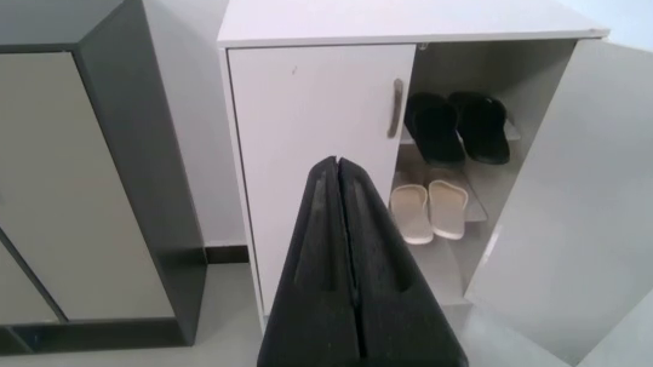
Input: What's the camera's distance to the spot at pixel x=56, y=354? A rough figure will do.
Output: The camera sees the spot at pixel x=56, y=354 at a depth of 0.93 m.
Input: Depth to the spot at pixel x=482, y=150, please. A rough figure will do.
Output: The spot at pixel x=482, y=150 appears at a camera distance of 0.65 m.
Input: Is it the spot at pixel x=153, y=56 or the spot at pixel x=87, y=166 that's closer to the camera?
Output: Between the spot at pixel x=153, y=56 and the spot at pixel x=87, y=166, the one more in the foreground is the spot at pixel x=87, y=166.
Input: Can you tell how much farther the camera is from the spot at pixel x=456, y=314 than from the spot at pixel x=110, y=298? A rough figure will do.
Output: Relative to the camera, the spot at pixel x=456, y=314 is deeper than the spot at pixel x=110, y=298 by 0.24 m.
